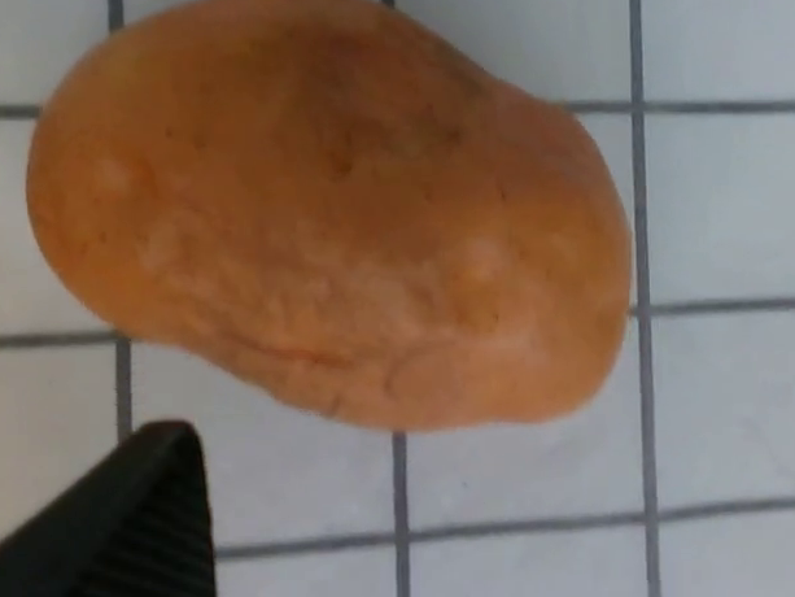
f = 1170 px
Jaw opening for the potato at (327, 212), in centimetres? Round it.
6 cm

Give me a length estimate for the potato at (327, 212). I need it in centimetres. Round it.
9 cm

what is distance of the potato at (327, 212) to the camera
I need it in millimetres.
155 mm

